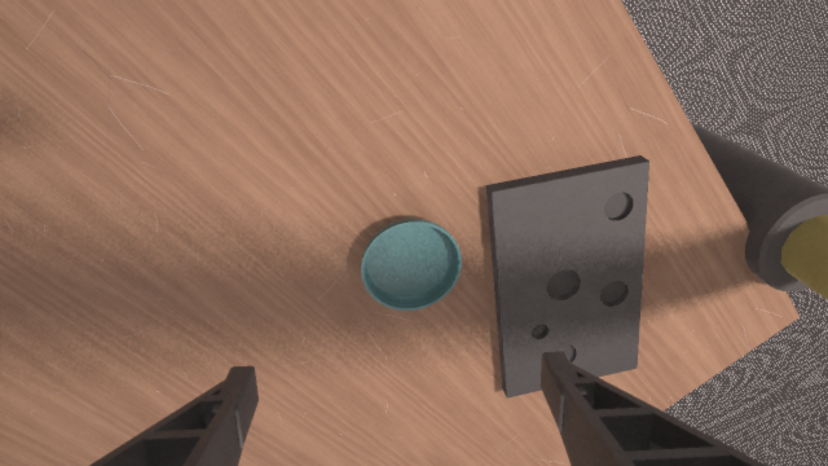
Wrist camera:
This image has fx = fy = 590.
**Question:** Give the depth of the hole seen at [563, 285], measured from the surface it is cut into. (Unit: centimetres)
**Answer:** 0.6 centimeters

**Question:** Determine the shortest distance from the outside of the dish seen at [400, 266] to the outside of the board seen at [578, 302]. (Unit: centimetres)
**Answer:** 2.6 centimeters

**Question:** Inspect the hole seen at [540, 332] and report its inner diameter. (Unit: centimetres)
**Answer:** 1.5 centimeters

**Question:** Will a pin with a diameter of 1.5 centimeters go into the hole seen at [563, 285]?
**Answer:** yes

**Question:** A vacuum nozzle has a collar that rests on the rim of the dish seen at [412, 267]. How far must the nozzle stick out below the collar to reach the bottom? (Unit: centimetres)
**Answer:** 1.1 centimeters

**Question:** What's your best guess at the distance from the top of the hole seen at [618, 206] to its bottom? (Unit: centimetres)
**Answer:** 0.6 centimeters

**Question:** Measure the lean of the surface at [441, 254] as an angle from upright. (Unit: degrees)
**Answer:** 90 degrees

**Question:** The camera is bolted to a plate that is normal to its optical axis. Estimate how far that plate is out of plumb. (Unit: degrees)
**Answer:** 62 degrees

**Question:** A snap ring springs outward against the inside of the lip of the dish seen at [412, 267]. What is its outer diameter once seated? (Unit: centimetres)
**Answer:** 7.0 centimeters

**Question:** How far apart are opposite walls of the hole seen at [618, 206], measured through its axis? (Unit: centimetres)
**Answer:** 2.3 centimeters

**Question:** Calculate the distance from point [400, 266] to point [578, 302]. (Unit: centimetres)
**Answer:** 14.8 centimeters

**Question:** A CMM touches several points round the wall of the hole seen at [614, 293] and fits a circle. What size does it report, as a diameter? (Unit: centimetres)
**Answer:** 2.4 centimeters

